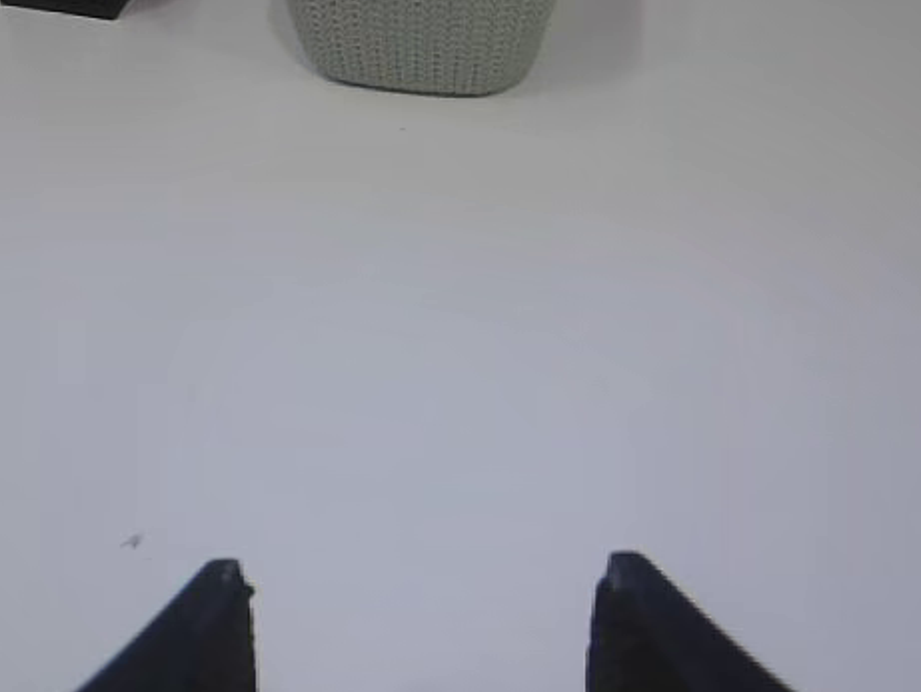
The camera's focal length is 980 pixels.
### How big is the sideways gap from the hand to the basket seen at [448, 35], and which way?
2.4 centimeters right

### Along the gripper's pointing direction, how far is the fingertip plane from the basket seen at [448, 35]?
42.0 centimeters

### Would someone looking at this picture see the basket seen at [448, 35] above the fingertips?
yes

